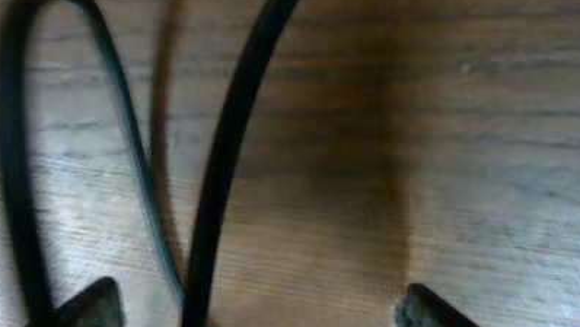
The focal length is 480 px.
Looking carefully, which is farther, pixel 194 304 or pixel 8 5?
pixel 194 304

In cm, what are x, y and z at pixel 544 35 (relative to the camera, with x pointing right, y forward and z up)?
(4.1, 7.7, 2.1)

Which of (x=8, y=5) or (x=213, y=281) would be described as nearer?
(x=8, y=5)

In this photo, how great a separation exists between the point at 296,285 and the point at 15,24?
82 millimetres

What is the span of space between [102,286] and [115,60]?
43 millimetres

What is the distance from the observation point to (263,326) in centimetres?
11.6

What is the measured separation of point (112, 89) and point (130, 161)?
1.6 cm

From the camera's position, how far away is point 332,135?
9.1 centimetres

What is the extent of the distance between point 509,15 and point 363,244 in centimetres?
5.1

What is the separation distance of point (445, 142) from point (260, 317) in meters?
0.060

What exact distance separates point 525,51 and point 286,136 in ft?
0.145

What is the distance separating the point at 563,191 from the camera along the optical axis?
0.088m

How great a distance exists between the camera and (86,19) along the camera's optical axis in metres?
0.089

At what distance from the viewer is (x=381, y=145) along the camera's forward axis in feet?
0.296

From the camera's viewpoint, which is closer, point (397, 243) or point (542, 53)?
point (542, 53)

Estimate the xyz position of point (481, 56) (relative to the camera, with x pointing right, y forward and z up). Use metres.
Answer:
(0.032, 0.080, 0.018)

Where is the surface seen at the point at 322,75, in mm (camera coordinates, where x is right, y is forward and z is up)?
(6, 86, 16)

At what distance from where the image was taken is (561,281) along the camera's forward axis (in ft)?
0.315

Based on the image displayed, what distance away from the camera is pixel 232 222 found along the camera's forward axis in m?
0.104

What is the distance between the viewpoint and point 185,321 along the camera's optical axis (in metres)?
0.119

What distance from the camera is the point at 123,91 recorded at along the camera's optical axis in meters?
0.095
